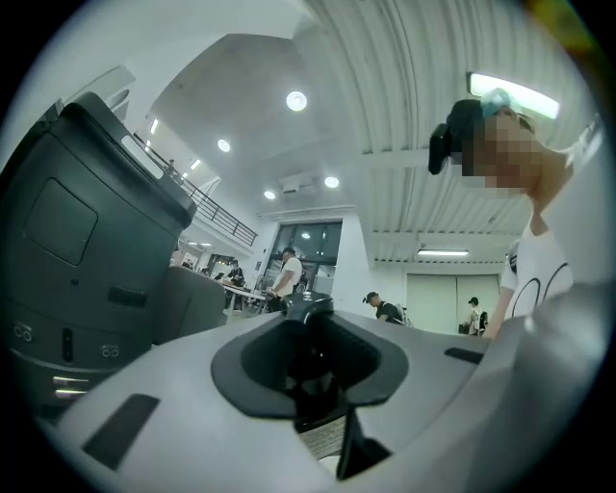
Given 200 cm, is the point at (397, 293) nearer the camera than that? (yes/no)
no

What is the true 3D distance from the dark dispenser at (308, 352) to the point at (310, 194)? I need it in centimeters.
About 572.1 cm apart.

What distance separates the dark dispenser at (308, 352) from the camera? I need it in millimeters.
Estimated at 85 mm.

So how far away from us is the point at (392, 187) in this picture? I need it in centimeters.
I'd say 186.1 cm.

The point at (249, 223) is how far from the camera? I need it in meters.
Estimated at 6.575 m.

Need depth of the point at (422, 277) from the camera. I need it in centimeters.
The depth is 372.2 cm.

